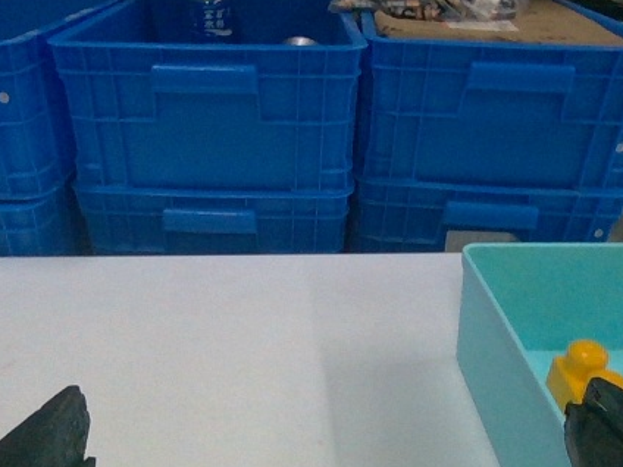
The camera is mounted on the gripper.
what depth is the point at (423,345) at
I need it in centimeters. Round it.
It's 50 centimeters away.
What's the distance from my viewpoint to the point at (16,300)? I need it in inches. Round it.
21 inches.
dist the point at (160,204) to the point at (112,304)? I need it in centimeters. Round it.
15 centimeters
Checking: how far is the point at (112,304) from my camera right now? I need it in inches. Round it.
I'd estimate 21 inches.
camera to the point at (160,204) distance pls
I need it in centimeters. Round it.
The camera is 65 centimeters from the point at (160,204).
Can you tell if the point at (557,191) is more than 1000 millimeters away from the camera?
No
